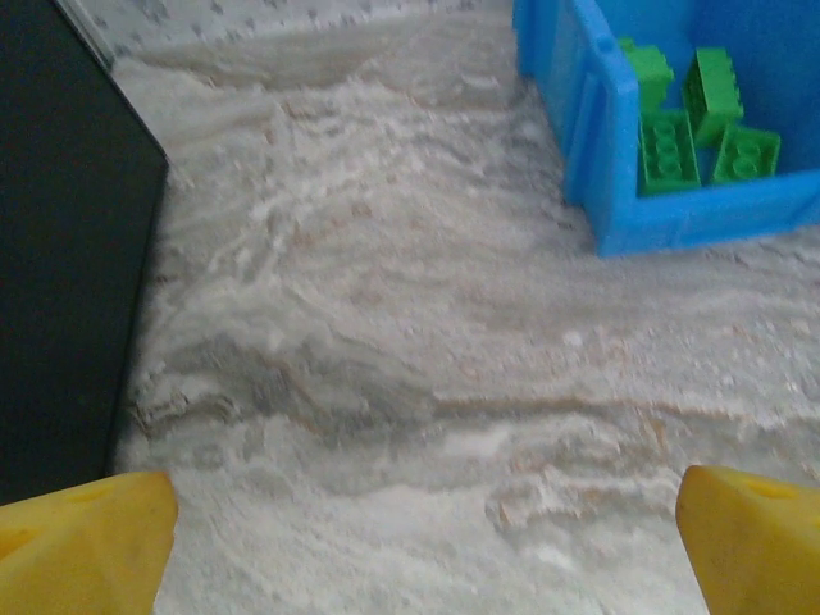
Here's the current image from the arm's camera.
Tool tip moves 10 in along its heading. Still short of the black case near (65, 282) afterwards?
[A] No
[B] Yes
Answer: [A] No
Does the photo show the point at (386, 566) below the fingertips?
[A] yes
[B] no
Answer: [A] yes
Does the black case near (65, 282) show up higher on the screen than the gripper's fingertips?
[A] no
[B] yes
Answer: [B] yes
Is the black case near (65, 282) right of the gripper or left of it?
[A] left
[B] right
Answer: [A] left
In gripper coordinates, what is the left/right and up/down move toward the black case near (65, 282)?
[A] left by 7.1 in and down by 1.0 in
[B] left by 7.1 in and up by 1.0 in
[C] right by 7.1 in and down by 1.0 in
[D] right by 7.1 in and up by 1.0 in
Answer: [A] left by 7.1 in and down by 1.0 in
